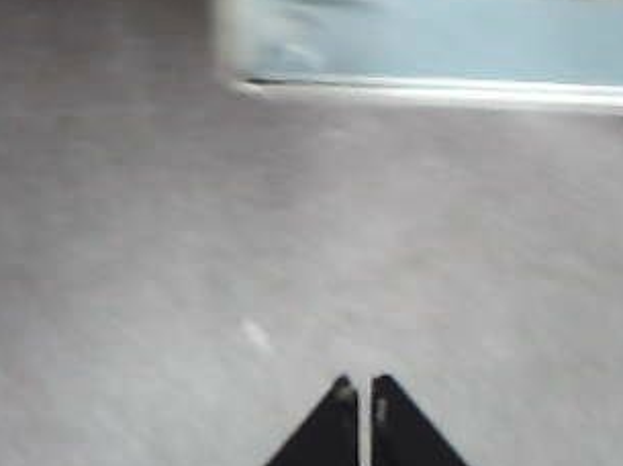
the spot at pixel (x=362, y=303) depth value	0.202 metres
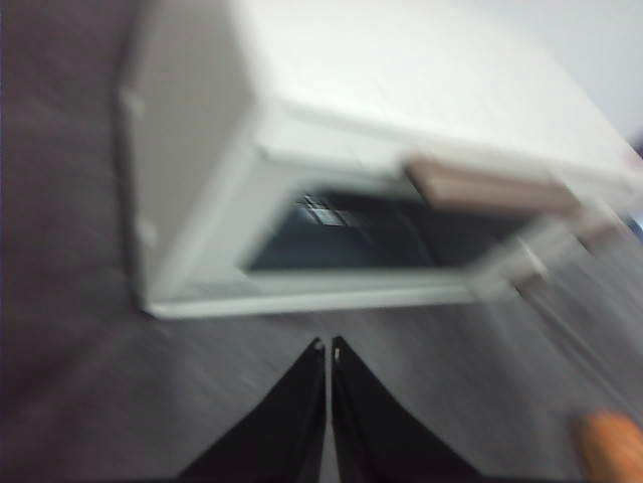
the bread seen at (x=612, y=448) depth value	0.425 metres
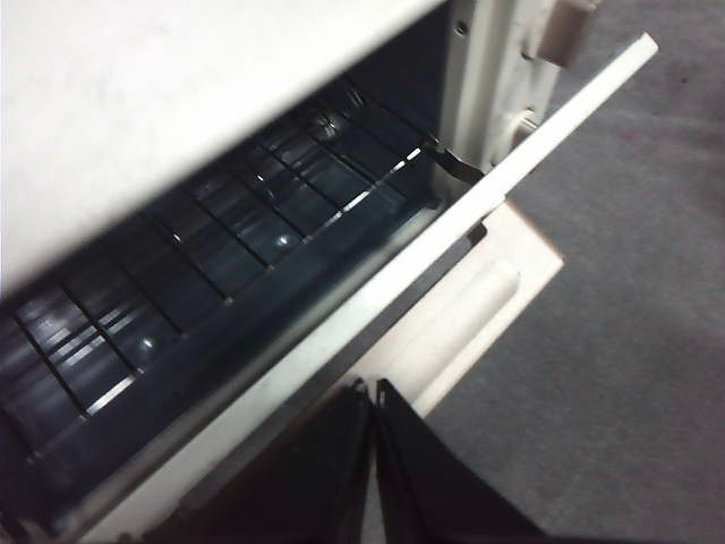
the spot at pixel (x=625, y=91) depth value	0.401 metres
